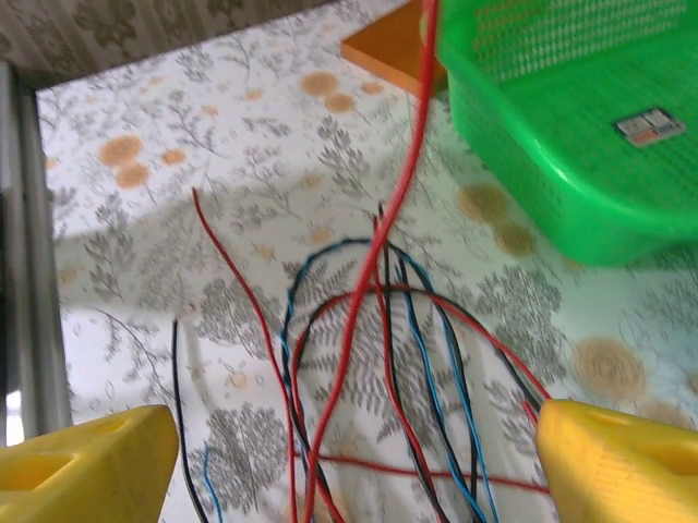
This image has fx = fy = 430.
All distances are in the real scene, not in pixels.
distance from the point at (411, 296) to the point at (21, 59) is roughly 54 centimeters
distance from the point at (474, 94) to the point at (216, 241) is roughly 21 centimeters
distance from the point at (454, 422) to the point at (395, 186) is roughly 19 centimeters
